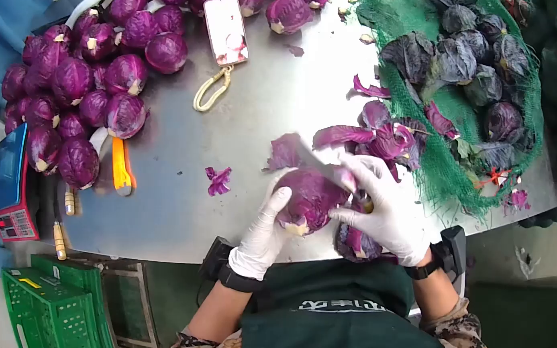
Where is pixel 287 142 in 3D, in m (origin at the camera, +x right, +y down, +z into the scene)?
(0.016, -0.058, 0.455)

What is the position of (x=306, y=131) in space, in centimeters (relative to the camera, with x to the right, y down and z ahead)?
(5.2, -7.9, 45.5)

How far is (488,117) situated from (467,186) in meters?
0.219

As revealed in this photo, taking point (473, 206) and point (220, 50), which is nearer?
point (473, 206)

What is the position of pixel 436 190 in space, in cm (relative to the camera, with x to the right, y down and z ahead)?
(29.7, 3.2, 39.8)

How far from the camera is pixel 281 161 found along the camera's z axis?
0.446 m

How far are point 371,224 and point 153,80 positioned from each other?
55.1cm

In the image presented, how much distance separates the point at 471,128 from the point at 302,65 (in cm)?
43.0

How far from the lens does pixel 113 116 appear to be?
386 mm

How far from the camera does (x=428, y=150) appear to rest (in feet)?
1.372

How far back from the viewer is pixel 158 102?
48.8 cm

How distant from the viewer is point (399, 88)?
0.434 metres

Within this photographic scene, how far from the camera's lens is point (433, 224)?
16.01 inches

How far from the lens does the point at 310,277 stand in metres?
0.419

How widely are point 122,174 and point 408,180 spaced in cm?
57.9

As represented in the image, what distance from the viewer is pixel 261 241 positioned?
310 millimetres

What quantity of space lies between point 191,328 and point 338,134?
16.32 inches

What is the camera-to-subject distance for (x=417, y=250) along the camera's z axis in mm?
268

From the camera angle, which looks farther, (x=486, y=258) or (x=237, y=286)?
(x=486, y=258)

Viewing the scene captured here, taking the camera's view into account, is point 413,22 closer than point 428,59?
No

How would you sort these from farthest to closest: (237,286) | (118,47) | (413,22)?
1. (413,22)
2. (118,47)
3. (237,286)

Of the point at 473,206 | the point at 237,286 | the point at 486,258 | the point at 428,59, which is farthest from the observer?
the point at 486,258

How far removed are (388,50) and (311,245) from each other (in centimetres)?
43.8
